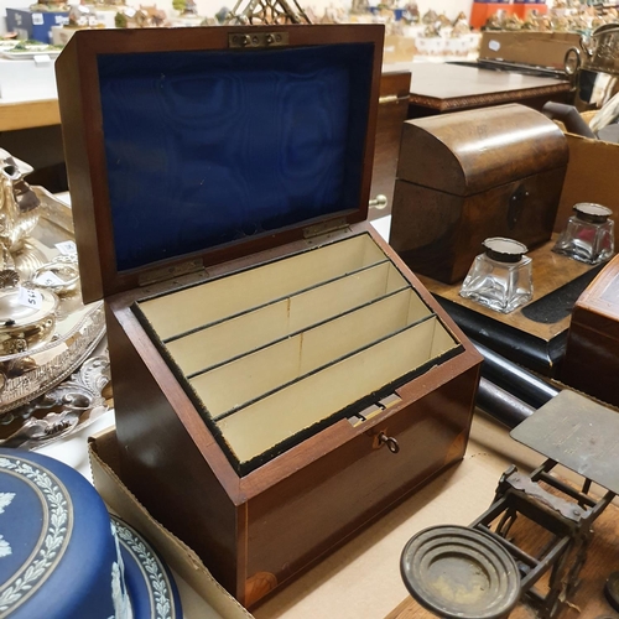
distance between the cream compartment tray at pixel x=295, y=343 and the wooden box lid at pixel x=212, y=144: 155 millimetres.
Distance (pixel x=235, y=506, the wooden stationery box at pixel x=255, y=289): 201 millimetres.
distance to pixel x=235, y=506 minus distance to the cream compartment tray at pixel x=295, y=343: -134 millimetres.
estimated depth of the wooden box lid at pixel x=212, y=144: 679 millimetres.
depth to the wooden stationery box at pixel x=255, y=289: 723 millimetres.
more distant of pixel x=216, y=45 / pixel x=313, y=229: Pixel x=313, y=229.
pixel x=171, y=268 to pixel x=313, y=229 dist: 132 millimetres.
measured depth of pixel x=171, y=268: 662 millimetres.
